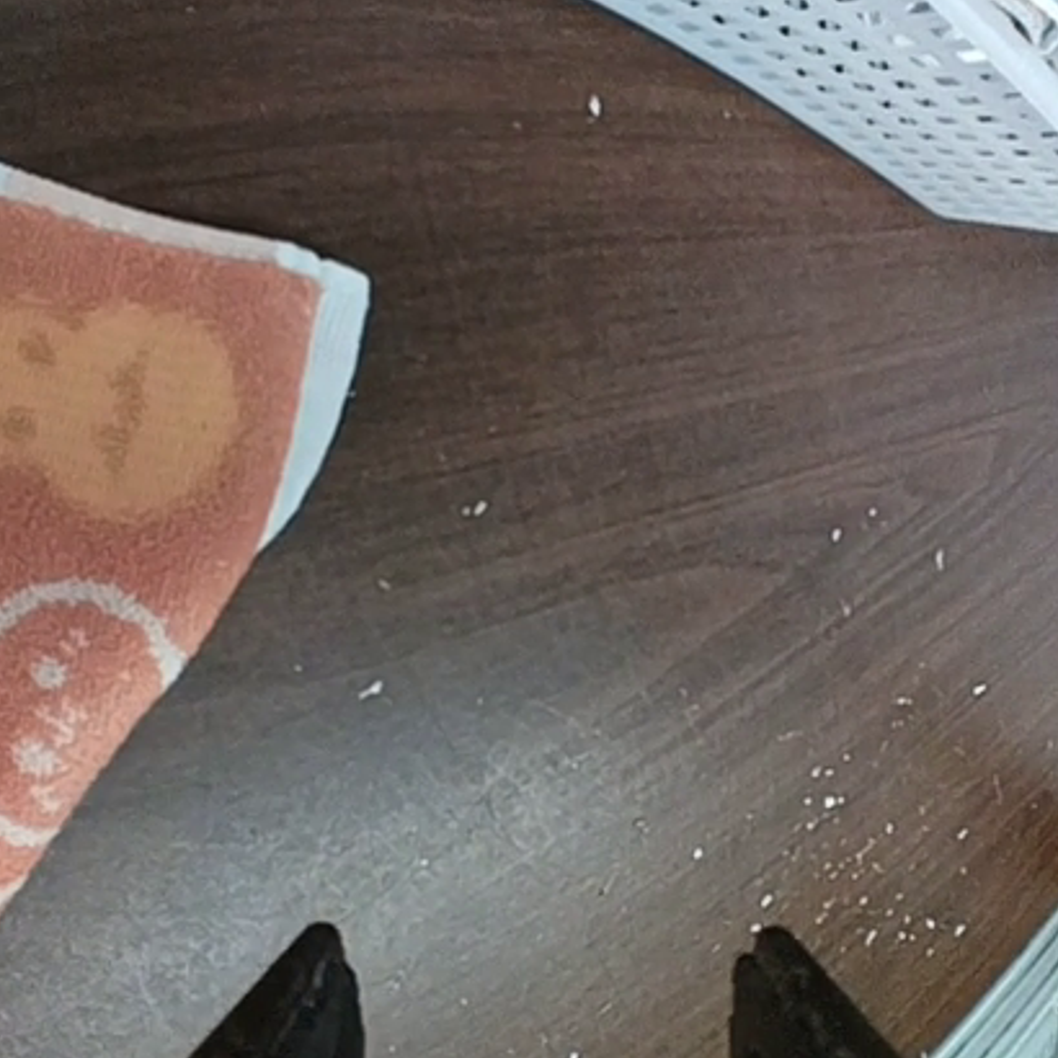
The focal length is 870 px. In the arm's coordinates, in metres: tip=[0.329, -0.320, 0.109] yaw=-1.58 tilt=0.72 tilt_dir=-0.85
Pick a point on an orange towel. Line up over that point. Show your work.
Orange towel: at (9, 416)
Going straight down, the gripper lands at: (293, 777)
Error right in the image ≈ -0.060 m
Error up in the image ≈ 0.073 m
Image right, in the arm's axes = (cos(yaw), sin(yaw)) = (cos(-1.58), sin(-1.58)) = (-0.009, -1.000)
Image up, in the arm's axes = (-sin(yaw), cos(yaw)) = (1.000, -0.009)
Move = error right · image right + error up · image up = -0.060 · (-0.009, -1.000) + 0.073 · (1.000, -0.009) = (0.074, 0.059) m
Goal = tip + move = (0.329, -0.320) + (0.074, 0.059) = (0.403, -0.261) m
Distance to move = √(0.074² + 0.059²) = 0.095 m
Lined up already (within 0.02 m)? 0.095 ≥ 0.02, so no
